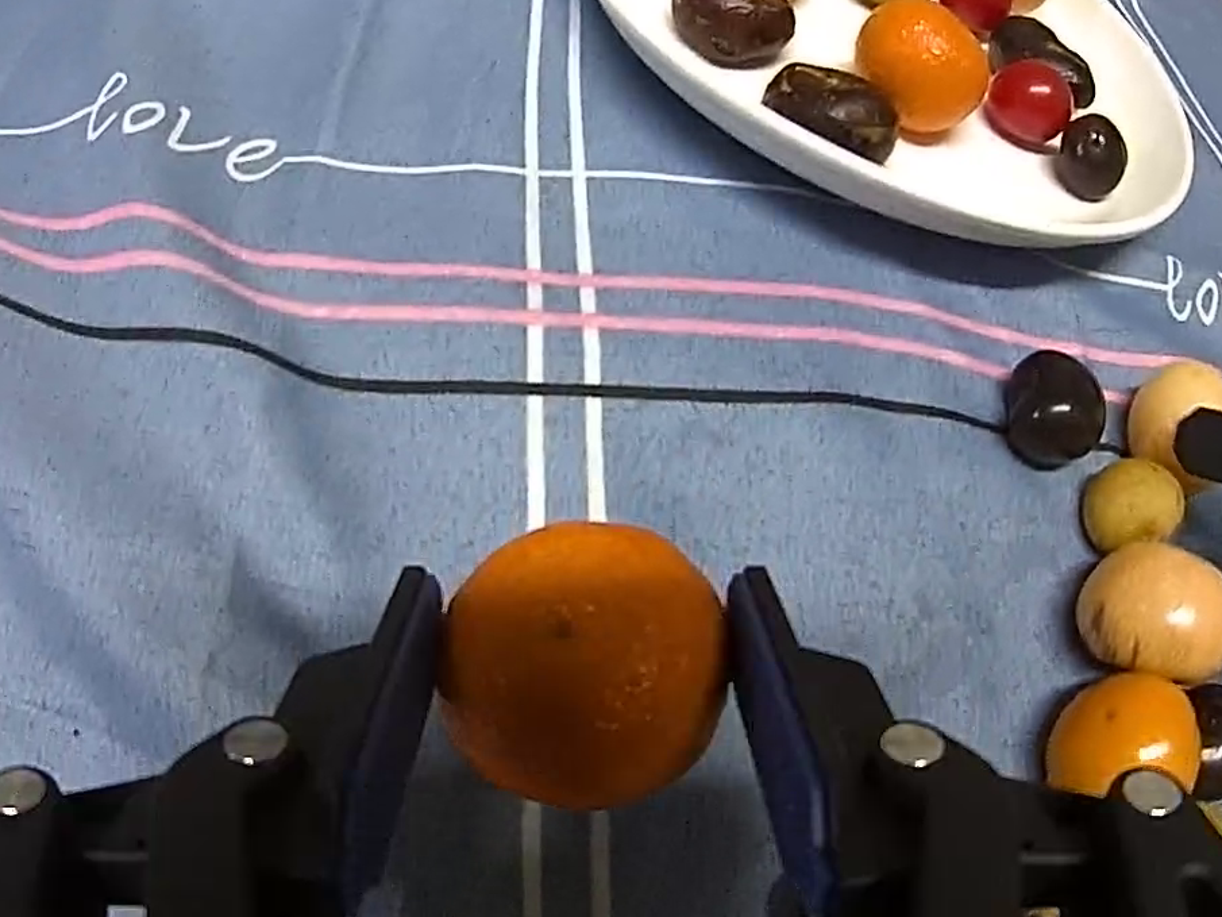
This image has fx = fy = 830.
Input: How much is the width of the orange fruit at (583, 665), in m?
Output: Probably around 0.040 metres.
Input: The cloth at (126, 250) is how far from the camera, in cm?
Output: Maybe 19.4 centimetres.
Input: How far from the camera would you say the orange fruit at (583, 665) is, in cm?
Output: Looks like 10.6 centimetres.
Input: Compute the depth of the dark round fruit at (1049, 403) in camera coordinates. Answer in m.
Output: It's 0.193 metres away.
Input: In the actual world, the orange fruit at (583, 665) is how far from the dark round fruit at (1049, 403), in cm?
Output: ~15.3 centimetres
